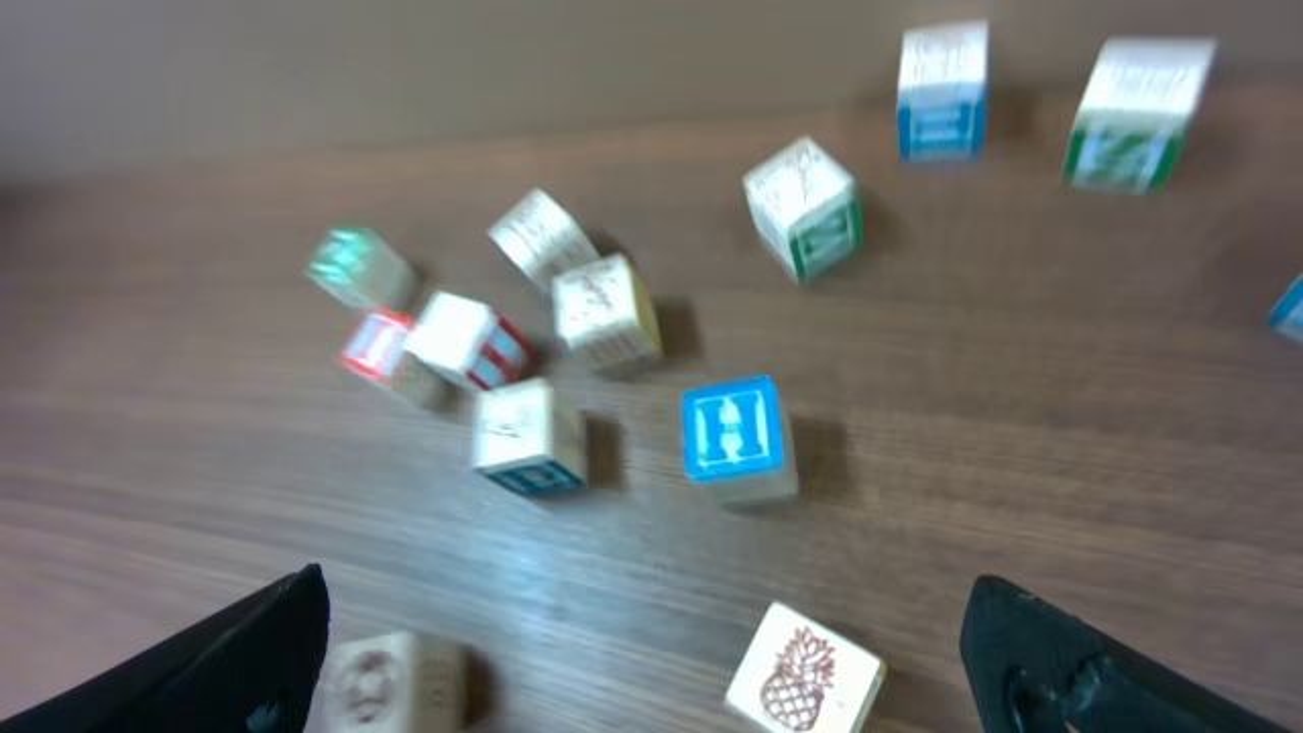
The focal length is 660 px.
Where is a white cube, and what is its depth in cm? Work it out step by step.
Pixel: (540, 237)
Edges: (519, 265), (570, 219)
Size in the image = √((570 - 519)² + (265 - 219)²) = 69 px
Physical size ≈ 2.9 cm
Distance = focal length × physical size / size in the image = 660 × 2.9 / 69 = 27.7 cm
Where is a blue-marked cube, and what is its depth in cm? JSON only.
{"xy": [740, 459], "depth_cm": 19.8}
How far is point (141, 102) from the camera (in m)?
0.439
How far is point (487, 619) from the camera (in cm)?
23.7
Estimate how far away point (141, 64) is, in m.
0.400
